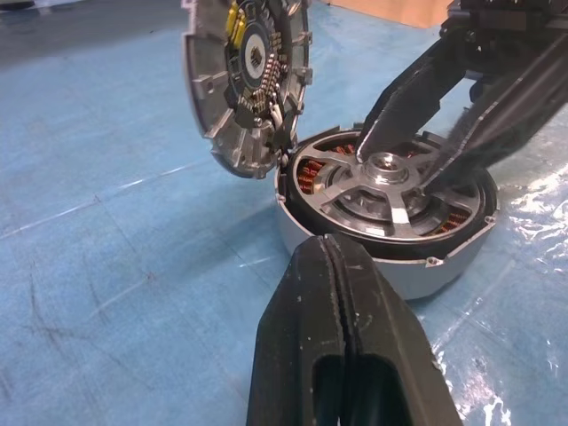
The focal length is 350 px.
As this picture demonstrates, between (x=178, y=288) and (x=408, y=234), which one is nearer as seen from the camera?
(x=408, y=234)

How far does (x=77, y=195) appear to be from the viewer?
0.195 meters

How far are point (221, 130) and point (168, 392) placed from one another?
88mm

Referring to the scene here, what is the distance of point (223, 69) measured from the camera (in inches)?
4.08

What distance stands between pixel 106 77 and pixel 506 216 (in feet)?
1.052

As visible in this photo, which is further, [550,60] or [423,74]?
[423,74]

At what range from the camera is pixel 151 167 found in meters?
0.215

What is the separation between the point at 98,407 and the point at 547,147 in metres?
0.284

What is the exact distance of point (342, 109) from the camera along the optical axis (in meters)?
0.265

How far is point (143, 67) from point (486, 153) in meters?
0.306

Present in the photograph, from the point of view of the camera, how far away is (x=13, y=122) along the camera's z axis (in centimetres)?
24.5

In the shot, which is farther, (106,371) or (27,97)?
(27,97)

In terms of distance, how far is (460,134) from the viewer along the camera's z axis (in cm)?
12.2

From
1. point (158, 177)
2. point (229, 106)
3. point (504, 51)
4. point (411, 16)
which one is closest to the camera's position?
point (229, 106)

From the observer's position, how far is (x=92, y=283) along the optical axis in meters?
0.153

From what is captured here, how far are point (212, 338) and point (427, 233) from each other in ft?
0.288

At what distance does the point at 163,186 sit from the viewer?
0.202 meters

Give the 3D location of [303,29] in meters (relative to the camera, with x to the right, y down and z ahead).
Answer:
(0.008, -0.074, 0.139)

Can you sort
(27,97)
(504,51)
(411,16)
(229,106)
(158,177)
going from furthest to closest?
(411,16) > (27,97) > (158,177) > (504,51) > (229,106)

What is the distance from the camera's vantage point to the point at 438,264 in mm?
113

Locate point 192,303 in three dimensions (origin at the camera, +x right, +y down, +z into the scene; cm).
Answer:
(-3.8, 3.6, 14.4)

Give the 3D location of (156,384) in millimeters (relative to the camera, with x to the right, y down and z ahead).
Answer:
(-44, 58, 119)

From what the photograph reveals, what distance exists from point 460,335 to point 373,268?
0.080 metres
